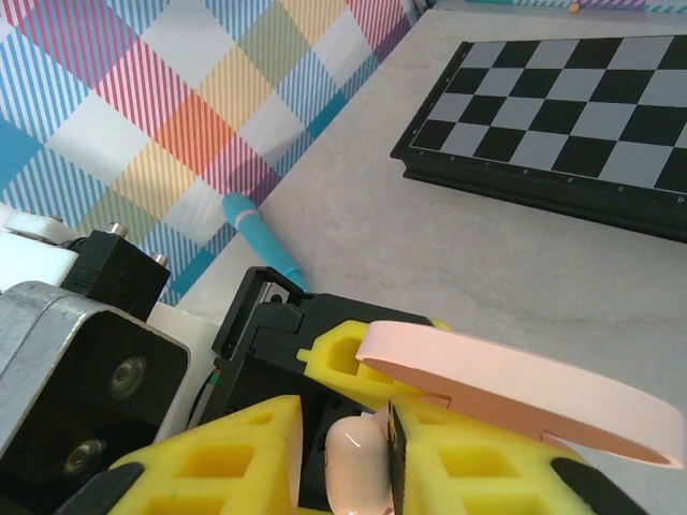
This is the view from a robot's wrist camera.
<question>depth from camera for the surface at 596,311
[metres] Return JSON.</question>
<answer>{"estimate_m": 0.342}</answer>
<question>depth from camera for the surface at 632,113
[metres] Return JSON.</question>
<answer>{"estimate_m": 0.362}</answer>
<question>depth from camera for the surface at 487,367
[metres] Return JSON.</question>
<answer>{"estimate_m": 0.067}</answer>
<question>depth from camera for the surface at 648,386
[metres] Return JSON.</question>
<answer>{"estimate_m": 0.303}</answer>
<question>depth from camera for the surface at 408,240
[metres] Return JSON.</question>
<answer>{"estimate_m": 0.473}</answer>
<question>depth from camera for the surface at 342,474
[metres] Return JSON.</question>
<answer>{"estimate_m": 0.084}</answer>
